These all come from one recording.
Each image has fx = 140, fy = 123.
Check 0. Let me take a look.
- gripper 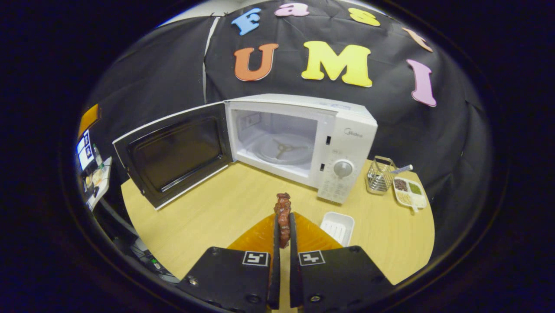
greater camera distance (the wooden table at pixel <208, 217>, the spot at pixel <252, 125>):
the spot at pixel <252, 125>
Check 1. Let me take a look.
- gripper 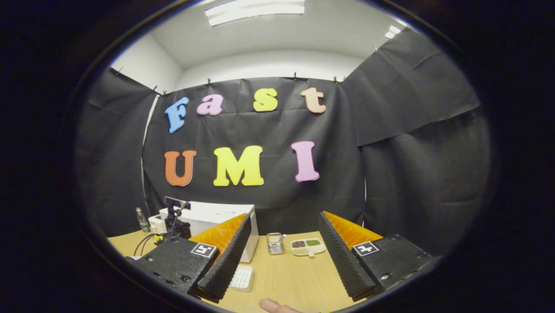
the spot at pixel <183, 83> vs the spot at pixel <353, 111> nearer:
the spot at pixel <353, 111>
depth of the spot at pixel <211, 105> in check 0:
352mm
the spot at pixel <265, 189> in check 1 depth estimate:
894mm
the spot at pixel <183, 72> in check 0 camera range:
615mm
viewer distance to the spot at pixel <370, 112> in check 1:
806mm
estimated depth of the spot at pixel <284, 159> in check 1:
943mm
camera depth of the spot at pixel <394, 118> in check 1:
594mm
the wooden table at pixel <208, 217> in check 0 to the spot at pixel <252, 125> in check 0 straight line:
420mm
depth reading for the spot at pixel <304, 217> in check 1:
861mm
